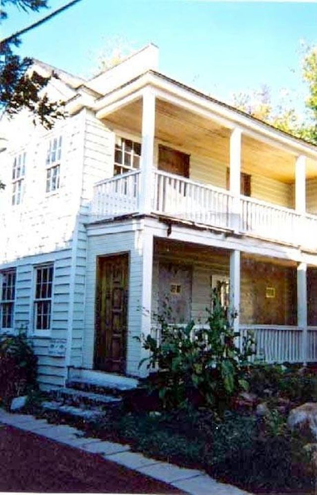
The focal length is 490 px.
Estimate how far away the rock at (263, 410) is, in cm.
659.0
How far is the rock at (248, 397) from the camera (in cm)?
721.9
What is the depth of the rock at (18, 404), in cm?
787.1
